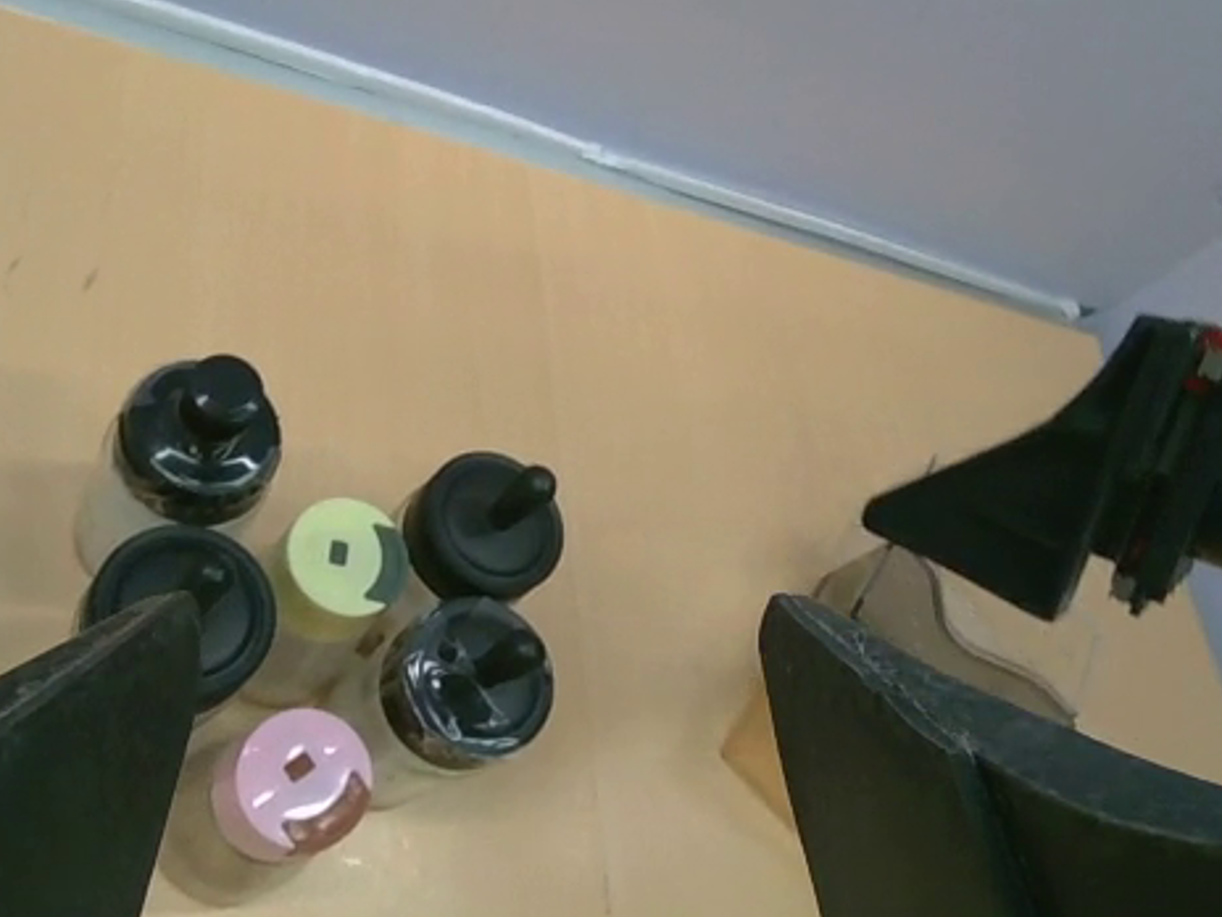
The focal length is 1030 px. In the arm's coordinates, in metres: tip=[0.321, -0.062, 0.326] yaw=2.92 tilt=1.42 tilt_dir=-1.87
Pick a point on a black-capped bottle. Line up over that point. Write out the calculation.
Black-capped bottle: at (188, 457)
Going straight down, the gripper lands at: (137, 901)
Error right in the image ~ -0.024 m, ignoring height (the point only appears right of the landing spot because of the viewpoint)
Error up in the image ~ 0.128 m
Image right, in the arm's axes = (cos(yaw), sin(yaw)) = (cos(2.92), sin(2.92)) = (-0.976, 0.220)
Image up, in the arm's axes = (-sin(yaw), cos(yaw)) = (-0.220, -0.976)
Move = error right * image right + error up * image up = -0.024 * (-0.976, 0.220) + 0.128 * (-0.220, -0.976) = (-0.005, -0.130) m
New position = tip + move = (0.321, -0.062) + (-0.005, -0.130) = (0.316, -0.192) m
Distance to move = sqrt((-0.005)**2 + (-0.130)**2) = 0.130 m
Lined up to begin with (within 0.02 m)? 0.130 >= 0.02, so no
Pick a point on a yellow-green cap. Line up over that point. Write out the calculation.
Yellow-green cap: at (341, 570)
Going straight down, the gripper lands at: (137, 901)
Error right in the image ~ 0.037 m
Error up in the image ~ 0.102 m
Image right, in the arm's axes = (cos(yaw), sin(yaw)) = (cos(2.92), sin(2.92)) = (-0.976, 0.220)
Image up, in the arm's axes = (-sin(yaw), cos(yaw)) = (-0.220, -0.976)
Move = error right * image right + error up * image up = 0.037 * (-0.976, 0.220) + 0.102 * (-0.220, -0.976) = (-0.059, -0.091) m
New position = tip + move = (0.321, -0.062) + (-0.059, -0.091) = (0.262, -0.153) m
Distance to move = sqrt((-0.059)**2 + (-0.091)**2) = 0.108 m
Lined up to begin with (within 0.02 m)? 0.108 >= 0.02, so no
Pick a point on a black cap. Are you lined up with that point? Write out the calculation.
Black cap: at (480, 525)
Going straight down, the gripper lands at: (137, 901)
Error right in the image ~ 0.090 m
Error up in the image ~ 0.130 m
Image right, in the arm's axes = (cos(yaw), sin(yaw)) = (cos(2.92), sin(2.92)) = (-0.976, 0.220)
Image up, in the arm's axes = (-sin(yaw), cos(yaw)) = (-0.220, -0.976)
Move = error right * image right + error up * image up = 0.090 * (-0.976, 0.220) + 0.130 * (-0.220, -0.976) = (-0.116, -0.107) m
New position = tip + move = (0.321, -0.062) + (-0.116, -0.107) = (0.205, -0.169) m
Distance to move = sqrt((-0.116)**2 + (-0.107)**2) = 0.158 m
Lined up (within 0.02 m)? 0.158 >= 0.02, so no
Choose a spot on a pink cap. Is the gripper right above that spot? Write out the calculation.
Pink cap: at (288, 789)
Going straight down, the gripper lands at: (137, 901)
Error right in the image ~ 0.027 m
Error up in the image ~ 0.023 m
Image right, in the arm's axes = (cos(yaw), sin(yaw)) = (cos(2.92), sin(2.92)) = (-0.976, 0.220)
Image up, in the arm's axes = (-sin(yaw), cos(yaw)) = (-0.220, -0.976)
Move = error right * image right + error up * image up = 0.027 * (-0.976, 0.220) + 0.023 * (-0.220, -0.976) = (-0.031, -0.017) m
New position = tip + move = (0.321, -0.062) + (-0.031, -0.017) = (0.290, -0.079) m
Distance to move = sqrt((-0.031)**2 + (-0.017)**2) = 0.035 m
Lined up (within 0.02 m)? 0.035 >= 0.02, so no
